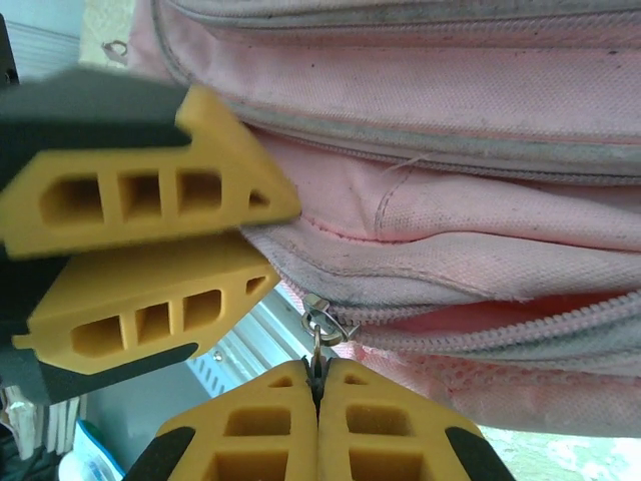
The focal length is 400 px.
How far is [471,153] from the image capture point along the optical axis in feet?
0.310

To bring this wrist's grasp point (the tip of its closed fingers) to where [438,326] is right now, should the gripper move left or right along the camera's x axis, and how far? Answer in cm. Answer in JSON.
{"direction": "right", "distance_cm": 2.7}

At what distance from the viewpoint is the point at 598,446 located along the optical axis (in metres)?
0.167

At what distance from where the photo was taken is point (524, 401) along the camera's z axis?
10.2 centimetres

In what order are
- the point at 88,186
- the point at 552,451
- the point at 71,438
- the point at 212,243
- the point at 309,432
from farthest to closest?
the point at 71,438 → the point at 552,451 → the point at 212,243 → the point at 88,186 → the point at 309,432

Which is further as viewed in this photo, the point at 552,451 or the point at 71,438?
the point at 71,438

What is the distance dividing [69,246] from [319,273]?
0.168 feet

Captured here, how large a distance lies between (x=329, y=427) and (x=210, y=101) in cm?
7.3

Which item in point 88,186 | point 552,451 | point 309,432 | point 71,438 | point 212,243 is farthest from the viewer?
point 71,438

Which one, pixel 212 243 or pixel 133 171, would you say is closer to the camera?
pixel 133 171

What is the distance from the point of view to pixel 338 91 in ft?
0.366

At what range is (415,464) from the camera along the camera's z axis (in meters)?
0.059

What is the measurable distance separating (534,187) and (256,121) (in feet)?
0.261

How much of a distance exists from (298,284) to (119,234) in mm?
39

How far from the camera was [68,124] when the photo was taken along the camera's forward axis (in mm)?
65

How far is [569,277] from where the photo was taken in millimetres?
77

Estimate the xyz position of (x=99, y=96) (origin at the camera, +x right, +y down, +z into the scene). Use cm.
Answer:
(-4.3, -2.8, 7.8)

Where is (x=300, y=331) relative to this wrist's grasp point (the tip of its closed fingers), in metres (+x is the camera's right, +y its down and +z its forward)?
(-0.013, 0.033, 0.188)

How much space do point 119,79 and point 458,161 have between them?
3.35 inches

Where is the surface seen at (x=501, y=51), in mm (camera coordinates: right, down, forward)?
(45, -45, 95)

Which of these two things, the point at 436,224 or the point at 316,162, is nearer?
the point at 436,224

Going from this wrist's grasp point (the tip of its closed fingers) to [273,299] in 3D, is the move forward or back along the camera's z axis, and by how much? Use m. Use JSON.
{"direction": "forward", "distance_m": 0.204}

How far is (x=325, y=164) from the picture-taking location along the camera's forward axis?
0.383 ft

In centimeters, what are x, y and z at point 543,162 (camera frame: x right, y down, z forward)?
(5.0, -1.7, 8.7)

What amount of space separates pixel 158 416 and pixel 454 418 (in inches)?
18.61

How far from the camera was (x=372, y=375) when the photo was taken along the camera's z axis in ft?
0.271

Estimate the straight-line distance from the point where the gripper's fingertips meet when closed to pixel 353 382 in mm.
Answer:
15
